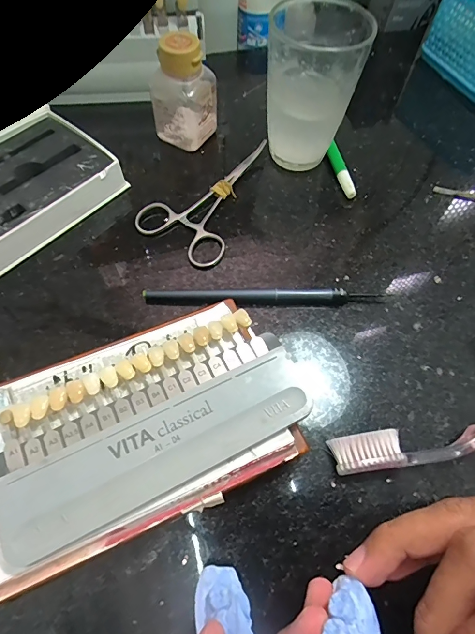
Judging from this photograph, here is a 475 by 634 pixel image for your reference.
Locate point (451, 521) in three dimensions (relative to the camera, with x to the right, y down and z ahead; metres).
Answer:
(0.081, 0.078, 0.141)

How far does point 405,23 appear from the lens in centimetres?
40.4

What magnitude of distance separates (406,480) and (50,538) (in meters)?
0.17

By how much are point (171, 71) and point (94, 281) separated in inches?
6.21

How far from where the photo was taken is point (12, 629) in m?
0.16

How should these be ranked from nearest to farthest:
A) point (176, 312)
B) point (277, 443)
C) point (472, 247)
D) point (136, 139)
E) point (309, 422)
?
point (277, 443) → point (309, 422) → point (176, 312) → point (472, 247) → point (136, 139)

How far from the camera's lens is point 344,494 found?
0.19 metres

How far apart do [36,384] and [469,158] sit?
1.205ft

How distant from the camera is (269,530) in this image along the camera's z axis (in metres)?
0.18

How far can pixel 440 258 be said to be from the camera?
0.857ft

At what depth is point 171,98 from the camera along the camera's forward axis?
27.1 centimetres

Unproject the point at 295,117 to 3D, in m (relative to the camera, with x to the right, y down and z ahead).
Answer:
(0.041, -0.142, 0.263)

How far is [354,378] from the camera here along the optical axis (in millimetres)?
219

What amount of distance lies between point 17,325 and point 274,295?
0.522ft

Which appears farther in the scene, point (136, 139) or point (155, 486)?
point (136, 139)

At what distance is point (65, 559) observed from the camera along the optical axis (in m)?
0.16

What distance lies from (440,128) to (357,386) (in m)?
0.27

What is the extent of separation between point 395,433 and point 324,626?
0.314 ft

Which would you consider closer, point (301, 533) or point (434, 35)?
point (301, 533)

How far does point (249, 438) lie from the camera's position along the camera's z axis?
0.584ft

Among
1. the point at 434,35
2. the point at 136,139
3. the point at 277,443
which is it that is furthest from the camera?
the point at 434,35

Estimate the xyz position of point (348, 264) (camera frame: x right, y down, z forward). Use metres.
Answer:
(0.077, -0.036, 0.257)

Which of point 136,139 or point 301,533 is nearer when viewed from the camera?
point 301,533
